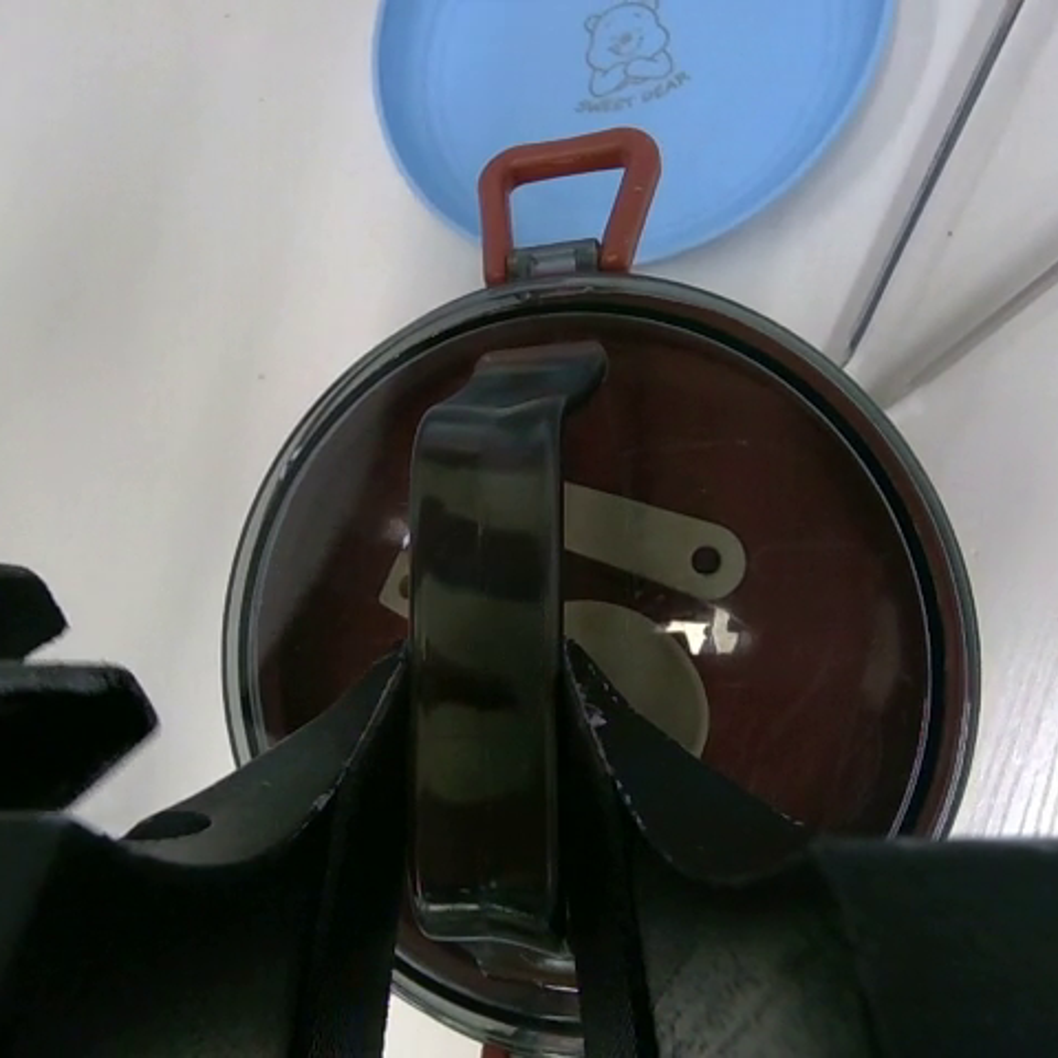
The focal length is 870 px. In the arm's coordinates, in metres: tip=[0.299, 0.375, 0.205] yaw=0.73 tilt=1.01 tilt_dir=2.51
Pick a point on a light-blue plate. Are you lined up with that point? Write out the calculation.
Light-blue plate: pixel (741, 87)
Where the gripper would land if lowered vertically: (482, 653)
Error right in the image ≈ 0.041 m
Error up in the image ≈ 0.210 m
Image right, in the arm's axes = (cos(yaw), sin(yaw)) = (cos(0.73), sin(0.73)) = (0.745, 0.667)
Image up, in the arm's axes = (-sin(yaw), cos(yaw)) = (-0.667, 0.745)
Move = error right × image right + error up × image up = 0.041 × (0.745, 0.667) + 0.210 × (-0.667, 0.745) = (-0.110, 0.184) m
Target = tip + move = (0.299, 0.375) + (-0.110, 0.184) = (0.189, 0.559) m
Length of the move = √((-0.110)² + 0.184²) = 0.214 m
Lined up (within 0.02 m)? 0.214 ≥ 0.02, so no
